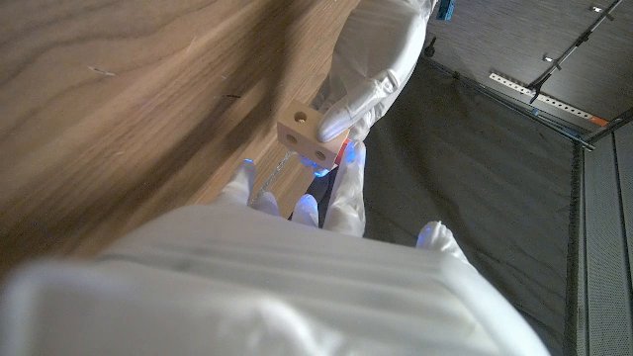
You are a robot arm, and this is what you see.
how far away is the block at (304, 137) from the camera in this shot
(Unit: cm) ~18.1 centimetres.
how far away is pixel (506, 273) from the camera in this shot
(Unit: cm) ~64.3 centimetres.
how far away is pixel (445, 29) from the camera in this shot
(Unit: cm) ~148.0 centimetres.
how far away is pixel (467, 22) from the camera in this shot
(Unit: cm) ~139.9 centimetres.
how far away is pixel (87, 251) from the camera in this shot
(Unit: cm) ~17.2 centimetres.
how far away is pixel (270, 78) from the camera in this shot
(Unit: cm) ~27.6 centimetres.
